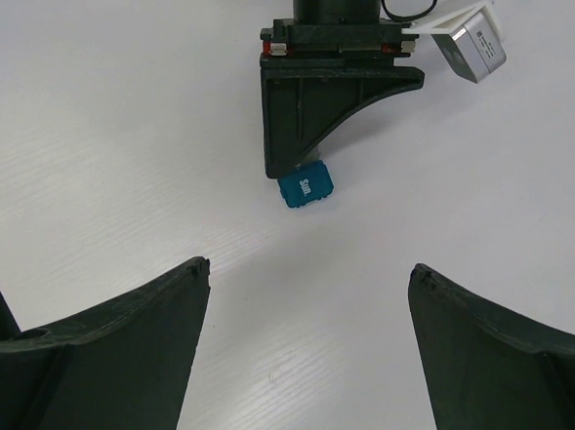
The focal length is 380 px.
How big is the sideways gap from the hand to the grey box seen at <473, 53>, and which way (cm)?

It's 11 centimetres to the right.

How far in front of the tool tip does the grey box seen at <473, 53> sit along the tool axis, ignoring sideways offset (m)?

0.16 metres from the fingertips.

